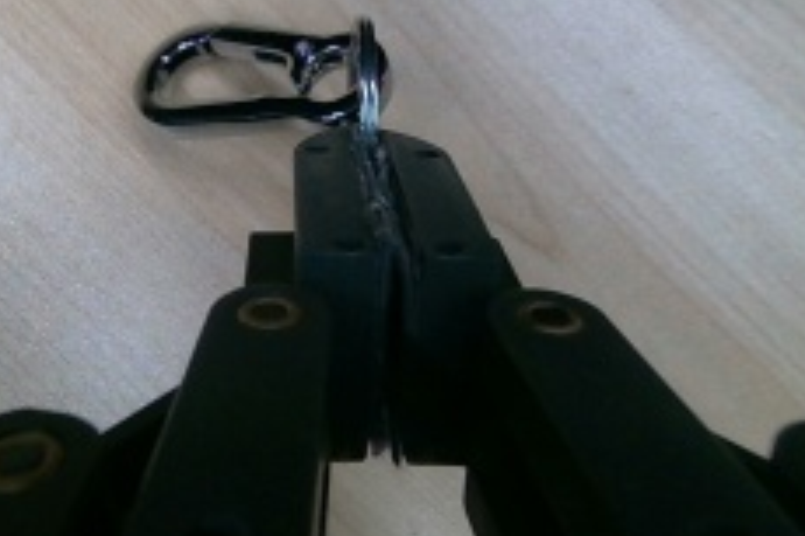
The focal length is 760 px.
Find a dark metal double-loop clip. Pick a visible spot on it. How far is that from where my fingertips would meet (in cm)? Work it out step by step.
Where the fingertips would meet: at (363, 212), depth ≈ 11.2 cm
Dark metal double-loop clip: at (306, 54), depth ≈ 14.5 cm
Forward = object depth - fingertip depth = 14.5 - 11.2 = 3.3 cm
Right of the fingertips ≈ -0.8 cm
Down from the fingertips ≈ -2.8 cm
Distance = √(forward² + right² + down²) = √(3.3² + (-0.8)² + (-2.8)²) = 4.4 cm
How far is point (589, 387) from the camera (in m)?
0.06
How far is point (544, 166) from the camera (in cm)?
14.8
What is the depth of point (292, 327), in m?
0.07
